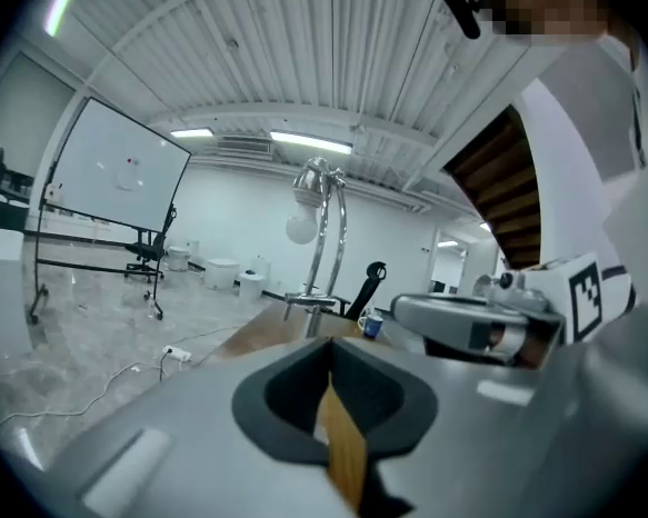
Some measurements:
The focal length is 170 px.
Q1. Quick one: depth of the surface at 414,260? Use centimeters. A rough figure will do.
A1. 292

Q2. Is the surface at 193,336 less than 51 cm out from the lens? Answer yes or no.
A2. no

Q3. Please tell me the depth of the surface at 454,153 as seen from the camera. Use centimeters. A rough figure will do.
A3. 137

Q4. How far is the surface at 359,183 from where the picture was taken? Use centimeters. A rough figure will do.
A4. 259

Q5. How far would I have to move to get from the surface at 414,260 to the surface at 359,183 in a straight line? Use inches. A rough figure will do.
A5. 68

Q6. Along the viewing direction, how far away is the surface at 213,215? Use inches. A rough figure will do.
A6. 115

